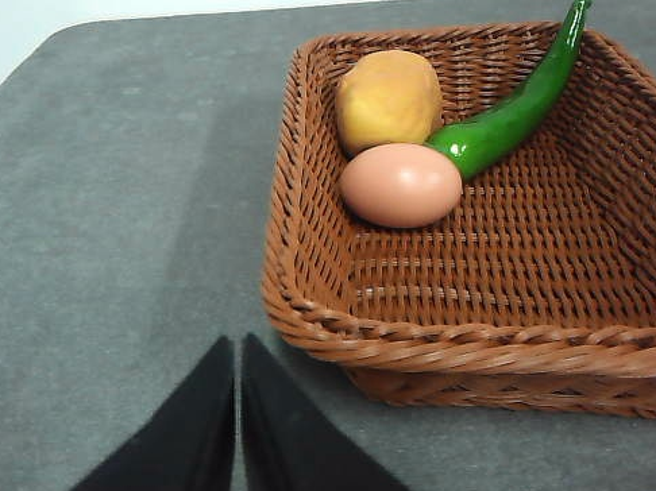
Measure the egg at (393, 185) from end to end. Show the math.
Real size ≈ 5.9 cm
Opposite edges: (339, 185), (460, 185)
Size in the image = 460 − 339 = 121 px
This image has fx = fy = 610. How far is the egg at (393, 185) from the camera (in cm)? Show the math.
Depth = focal length × real size / size in the image = 610 × 5.9 / 121 = 29.7 cm
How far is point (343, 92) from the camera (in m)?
0.355
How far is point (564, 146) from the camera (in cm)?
37.4
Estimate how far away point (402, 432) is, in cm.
23.6
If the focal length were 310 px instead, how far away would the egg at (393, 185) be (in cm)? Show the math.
Depth = focal length × real size / size in the image = 310 × 5.9 / 121 = 15.1 cm
